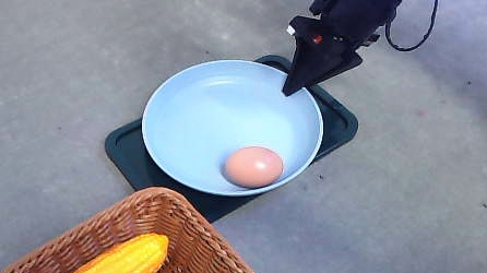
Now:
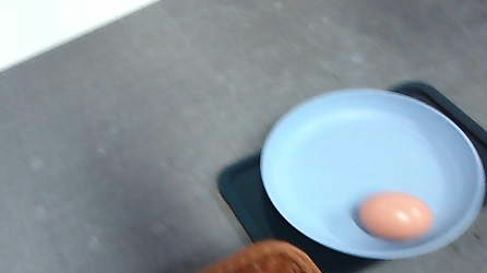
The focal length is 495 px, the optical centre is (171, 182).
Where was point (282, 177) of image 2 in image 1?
[162, 137]
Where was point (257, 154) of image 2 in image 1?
[140, 118]
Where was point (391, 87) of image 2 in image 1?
[253, 59]
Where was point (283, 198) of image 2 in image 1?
[161, 152]
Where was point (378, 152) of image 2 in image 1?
[243, 113]
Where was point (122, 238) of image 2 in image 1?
[14, 200]
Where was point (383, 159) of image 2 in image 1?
[247, 119]
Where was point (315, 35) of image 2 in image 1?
[188, 15]
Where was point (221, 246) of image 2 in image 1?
[109, 200]
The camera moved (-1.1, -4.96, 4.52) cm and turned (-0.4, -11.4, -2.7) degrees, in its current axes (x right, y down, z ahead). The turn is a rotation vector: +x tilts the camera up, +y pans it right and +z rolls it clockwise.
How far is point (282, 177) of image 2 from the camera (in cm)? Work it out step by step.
Match in image 1: (162, 137)
Lens distortion: small
Corrected for the turn = (162, 137) rotated by (0.4, 11.4, 2.7) degrees = (264, 135)
Parallax in y = 135 - 177 = -42 px
Pixels from centre = 135 - 182 = -47 px
Depth = (focal length * move down - pixels from centre * move ahead) / parallax = (495 * (-4.96) - (-47) * 4.52) / (-42) = (-2455.2 - (-212.44)) / (-42) = -2242.76 / (-42) = 53.4 cm
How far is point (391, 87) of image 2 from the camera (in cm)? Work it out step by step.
Match in image 1: (253, 59)
Lens distortion: small
Corrected for the turn = (253, 59) rotated by (0.4, 11.4, 2.7) degrees = (366, 55)
Parallax in y = 55 - 87 = -32 px
Pixels from centre = 55 - 182 = -127 px
Depth = (focal length * move down - pixels from centre * move ahead) / parallax = (495 * (-4.96) - (-127) * 4.52) / (-32) = (-2455.2 - (-574.04)) / (-32) = -1881.16 / (-32) = 58.8 cm
